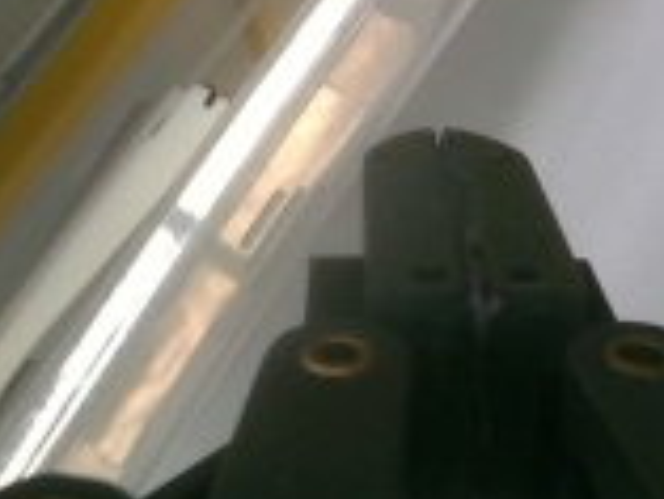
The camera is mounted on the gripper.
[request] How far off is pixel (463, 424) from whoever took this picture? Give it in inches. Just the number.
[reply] 3
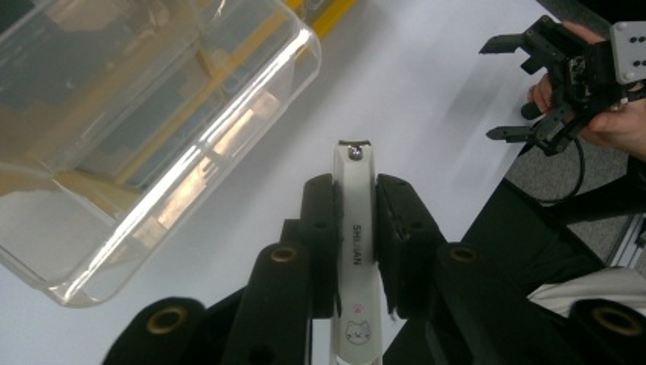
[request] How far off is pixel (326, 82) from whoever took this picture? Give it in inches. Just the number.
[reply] 17
